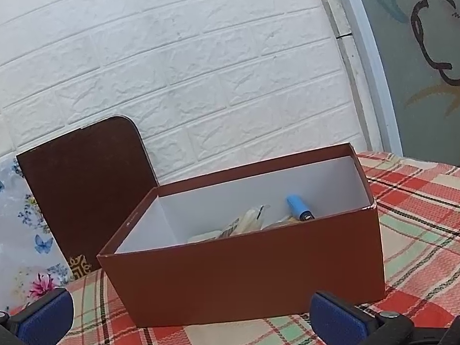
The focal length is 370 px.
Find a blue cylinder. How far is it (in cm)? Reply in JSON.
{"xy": [300, 206], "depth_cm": 44.1}
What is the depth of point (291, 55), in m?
0.67
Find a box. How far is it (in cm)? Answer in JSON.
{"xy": [251, 277], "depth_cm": 32.6}
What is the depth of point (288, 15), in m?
0.65
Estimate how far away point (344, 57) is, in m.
0.70
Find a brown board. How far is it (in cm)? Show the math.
Position in the image: (88, 188)
Endpoints: (44, 218), (152, 166)
Span in pixels = √((152 − 44)² + (218 − 166)²) = 120 px
Actual span ≈ 20.4 cm
Depth = focal length × actual span / span in pixels = 370 × 20.4 / 120 = 62.9 cm
